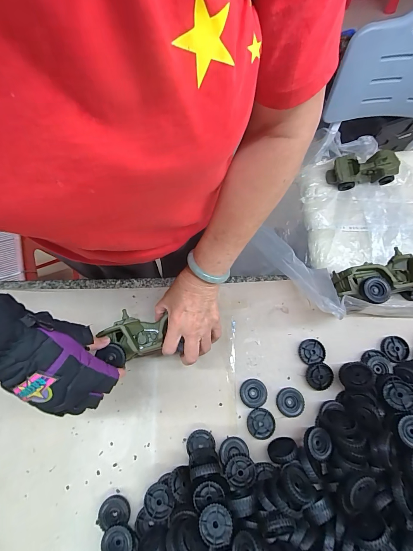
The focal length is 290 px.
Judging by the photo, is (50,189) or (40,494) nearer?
(50,189)

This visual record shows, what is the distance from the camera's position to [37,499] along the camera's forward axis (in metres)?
0.43

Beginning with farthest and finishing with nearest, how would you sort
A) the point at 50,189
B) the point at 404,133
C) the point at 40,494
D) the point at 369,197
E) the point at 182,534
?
1. the point at 404,133
2. the point at 369,197
3. the point at 40,494
4. the point at 182,534
5. the point at 50,189

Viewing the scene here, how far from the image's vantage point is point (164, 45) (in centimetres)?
14.9

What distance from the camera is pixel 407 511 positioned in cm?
36.5

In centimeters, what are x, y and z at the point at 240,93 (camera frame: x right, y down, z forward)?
(2.3, -12.1, 19.0)

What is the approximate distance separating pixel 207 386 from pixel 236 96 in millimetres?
424

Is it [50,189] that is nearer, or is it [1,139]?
[1,139]

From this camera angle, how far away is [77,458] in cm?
44.9

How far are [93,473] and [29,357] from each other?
0.819 ft

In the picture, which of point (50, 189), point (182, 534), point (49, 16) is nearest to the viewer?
point (49, 16)

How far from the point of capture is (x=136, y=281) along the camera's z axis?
544 mm

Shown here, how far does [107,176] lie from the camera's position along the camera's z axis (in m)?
0.19

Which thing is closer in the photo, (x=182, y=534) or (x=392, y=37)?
(x=182, y=534)

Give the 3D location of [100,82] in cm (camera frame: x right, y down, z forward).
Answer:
(-5.6, -10.2, 15.1)

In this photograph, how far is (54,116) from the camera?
0.508 feet

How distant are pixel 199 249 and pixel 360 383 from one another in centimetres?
32.4

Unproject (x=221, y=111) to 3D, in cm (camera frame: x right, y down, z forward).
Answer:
(1.0, -10.8, 18.7)

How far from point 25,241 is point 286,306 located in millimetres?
824

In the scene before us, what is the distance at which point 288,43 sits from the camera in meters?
0.21

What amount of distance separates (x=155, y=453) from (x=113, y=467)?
0.217 feet

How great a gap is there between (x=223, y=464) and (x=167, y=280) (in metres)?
0.31

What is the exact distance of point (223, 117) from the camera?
0.19m
